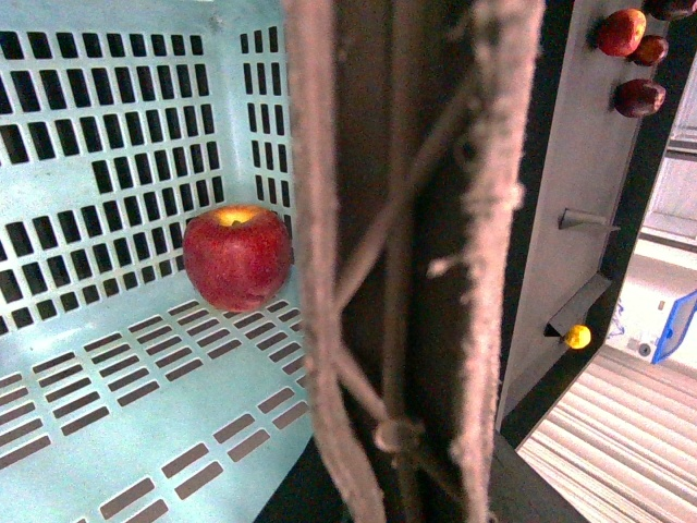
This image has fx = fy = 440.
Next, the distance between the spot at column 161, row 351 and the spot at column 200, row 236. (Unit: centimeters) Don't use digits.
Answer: eight centimetres
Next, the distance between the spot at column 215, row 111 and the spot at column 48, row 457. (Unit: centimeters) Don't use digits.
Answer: twenty-four centimetres
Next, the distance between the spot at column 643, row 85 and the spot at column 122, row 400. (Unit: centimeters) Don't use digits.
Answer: one hundred fifteen centimetres
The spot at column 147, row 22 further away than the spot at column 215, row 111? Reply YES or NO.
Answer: NO
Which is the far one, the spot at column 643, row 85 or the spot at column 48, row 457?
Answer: the spot at column 643, row 85
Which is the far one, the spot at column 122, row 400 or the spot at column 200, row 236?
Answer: the spot at column 200, row 236
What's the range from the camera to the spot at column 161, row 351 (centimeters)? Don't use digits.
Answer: twenty-nine centimetres
